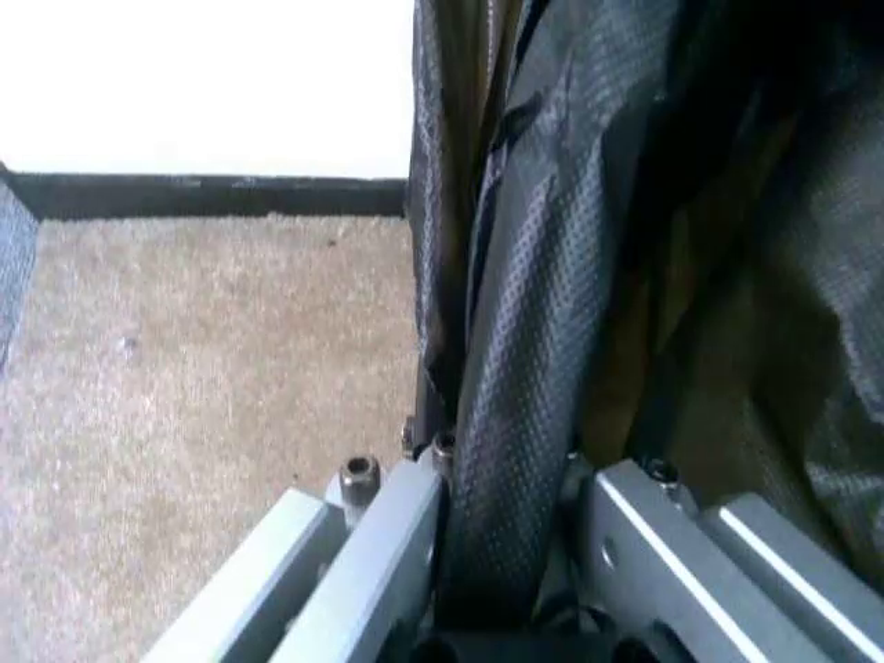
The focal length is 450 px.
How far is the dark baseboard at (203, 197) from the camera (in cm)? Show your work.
True size ≈ 4.5 cm
Edge pixels: (203, 216), (204, 177)
Size in the image = sqrt((204 - 203)^2 + (216 - 177)^2) = 39 px
Distance from the camera = focal length * true size / size in the image = 450 * 4.5 / 39 = 51.9 cm
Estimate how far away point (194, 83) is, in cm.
41.9
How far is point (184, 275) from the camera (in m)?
0.53
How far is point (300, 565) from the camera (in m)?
0.07
